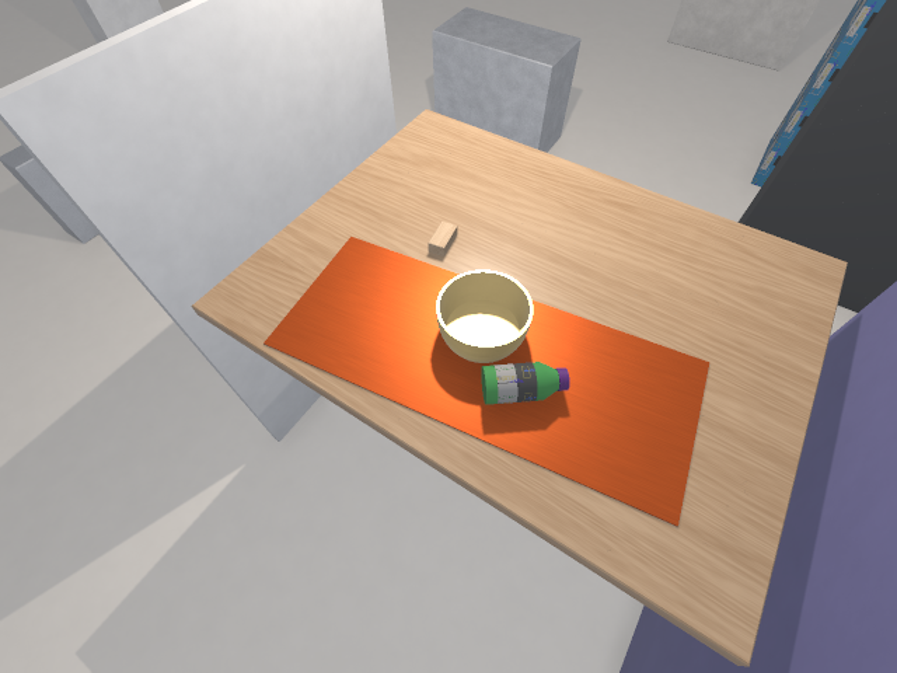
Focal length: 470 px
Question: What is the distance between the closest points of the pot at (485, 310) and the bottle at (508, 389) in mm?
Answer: 13

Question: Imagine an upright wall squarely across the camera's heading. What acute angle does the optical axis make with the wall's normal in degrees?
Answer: 56

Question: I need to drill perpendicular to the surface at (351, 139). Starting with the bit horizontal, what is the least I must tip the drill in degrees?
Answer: 0

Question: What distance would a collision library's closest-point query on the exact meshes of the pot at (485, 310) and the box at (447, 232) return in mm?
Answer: 99

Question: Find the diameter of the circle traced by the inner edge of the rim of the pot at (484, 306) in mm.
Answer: 124

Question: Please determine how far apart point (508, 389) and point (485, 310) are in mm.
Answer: 157

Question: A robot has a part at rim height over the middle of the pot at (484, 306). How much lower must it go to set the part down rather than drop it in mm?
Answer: 54

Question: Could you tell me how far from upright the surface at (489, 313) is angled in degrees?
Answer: 90

